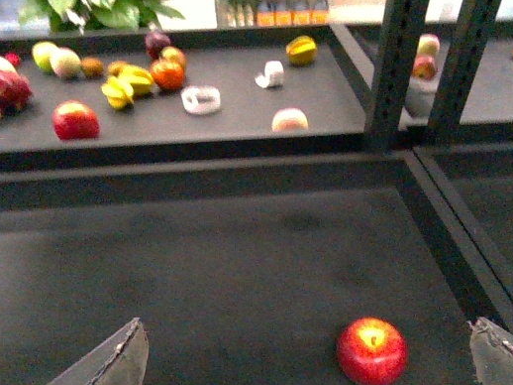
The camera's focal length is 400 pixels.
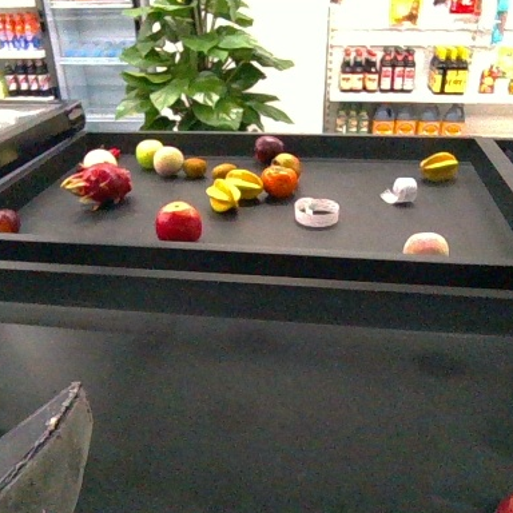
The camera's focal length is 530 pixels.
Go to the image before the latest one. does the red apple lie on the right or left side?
right
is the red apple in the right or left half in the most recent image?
left
